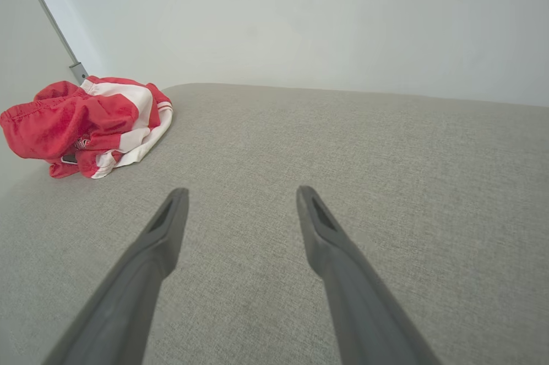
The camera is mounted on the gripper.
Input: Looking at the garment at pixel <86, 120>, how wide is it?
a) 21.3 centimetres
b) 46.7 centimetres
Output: a
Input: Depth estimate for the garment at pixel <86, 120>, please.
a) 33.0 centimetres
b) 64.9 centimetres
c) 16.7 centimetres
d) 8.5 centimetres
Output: a
